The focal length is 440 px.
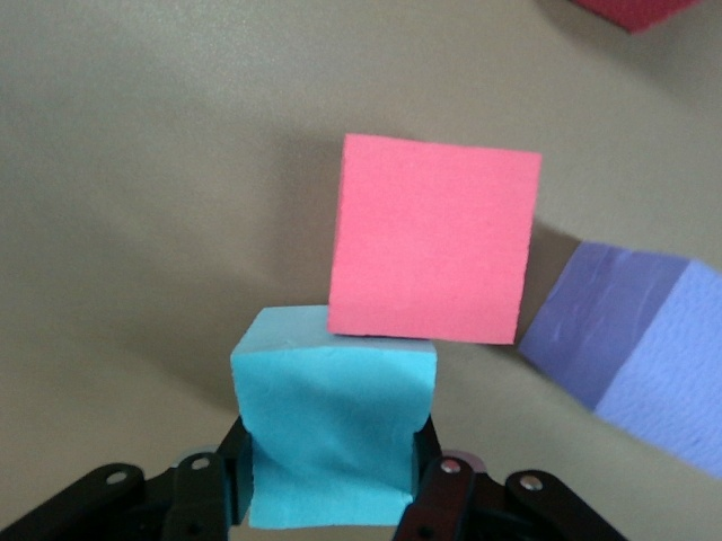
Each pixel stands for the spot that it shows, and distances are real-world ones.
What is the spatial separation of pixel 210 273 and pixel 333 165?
0.228 feet

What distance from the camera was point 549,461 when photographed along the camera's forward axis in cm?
21.4

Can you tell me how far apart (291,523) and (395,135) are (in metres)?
0.148

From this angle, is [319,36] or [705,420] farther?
[319,36]

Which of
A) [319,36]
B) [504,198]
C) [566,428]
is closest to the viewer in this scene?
[504,198]

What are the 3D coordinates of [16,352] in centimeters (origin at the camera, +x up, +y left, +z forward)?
(-3.3, 15.0, 18.6)

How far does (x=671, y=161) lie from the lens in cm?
19.2

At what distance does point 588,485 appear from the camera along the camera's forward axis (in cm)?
21.8

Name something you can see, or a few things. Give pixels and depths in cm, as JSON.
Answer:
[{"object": "red block", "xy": [434, 253], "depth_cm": 13.1}, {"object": "light blue block", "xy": [332, 434], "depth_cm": 13.3}]

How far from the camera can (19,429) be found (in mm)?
192

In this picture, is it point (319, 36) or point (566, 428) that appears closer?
point (319, 36)

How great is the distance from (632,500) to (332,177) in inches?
8.69

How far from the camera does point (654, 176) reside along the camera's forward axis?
19.3cm

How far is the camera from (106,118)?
173mm

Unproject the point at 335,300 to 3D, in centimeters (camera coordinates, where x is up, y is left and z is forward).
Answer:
(-0.8, 0.9, 13.2)

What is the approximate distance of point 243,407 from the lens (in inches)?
5.13

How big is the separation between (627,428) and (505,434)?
0.237ft

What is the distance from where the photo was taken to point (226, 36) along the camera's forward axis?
17.1cm
